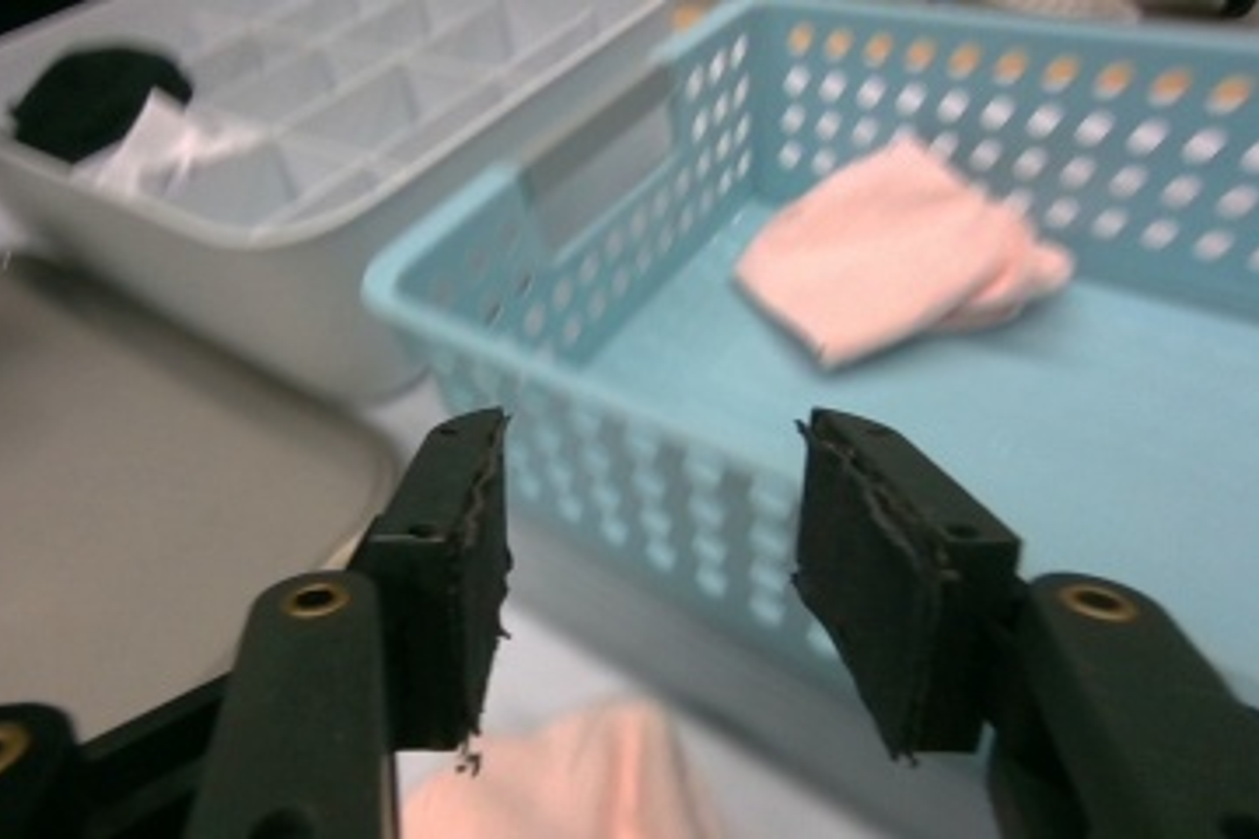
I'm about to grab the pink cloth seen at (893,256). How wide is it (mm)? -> 79 mm.
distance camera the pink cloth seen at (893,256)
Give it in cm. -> 26.0 cm.
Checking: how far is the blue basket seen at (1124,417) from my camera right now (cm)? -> 23.0 cm.
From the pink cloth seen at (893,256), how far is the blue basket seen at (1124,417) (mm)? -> 86 mm.
